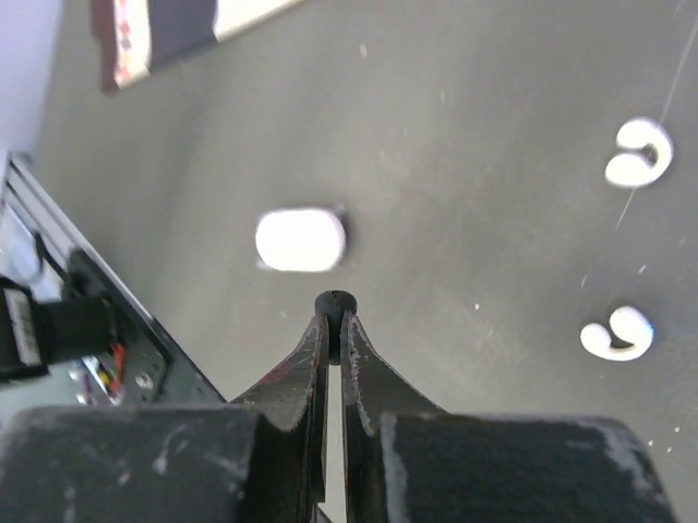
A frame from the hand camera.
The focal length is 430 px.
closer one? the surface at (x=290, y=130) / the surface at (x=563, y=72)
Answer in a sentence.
From the camera's viewpoint, the closer of the surface at (x=290, y=130) and the surface at (x=563, y=72) is the surface at (x=563, y=72).
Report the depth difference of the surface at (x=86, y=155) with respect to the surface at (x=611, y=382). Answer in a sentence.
Along the optical axis, the surface at (x=86, y=155) is offset behind the surface at (x=611, y=382) by 10.1 in.
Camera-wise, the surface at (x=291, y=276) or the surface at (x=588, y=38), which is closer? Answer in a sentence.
Depth-wise, of the surface at (x=291, y=276) and the surface at (x=588, y=38), the nearer is the surface at (x=588, y=38).
